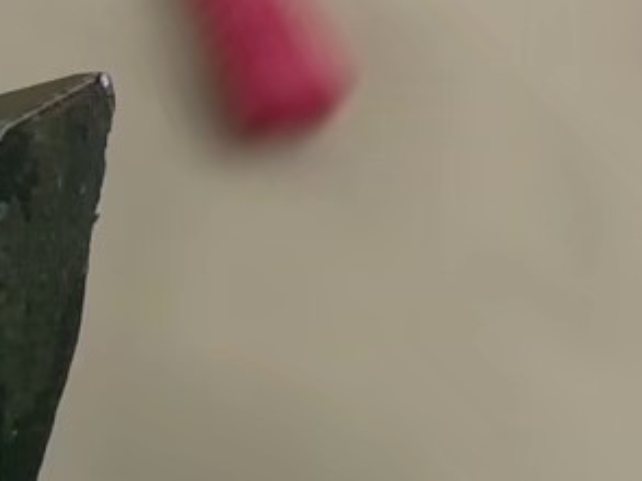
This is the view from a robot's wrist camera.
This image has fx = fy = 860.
Operator: Point (x=42, y=101) — depth? A rough figure will do. Don't use digits.
Robot: Eight centimetres
Operator: What's the distance from my viewpoint to point (x=5, y=436)? A rough figure will do. Don't use digits.
Robot: Seven centimetres
Operator: Estimate the camera's range to point (x=16, y=223). A rough figure will do. Don't use digits.
Robot: Seven centimetres
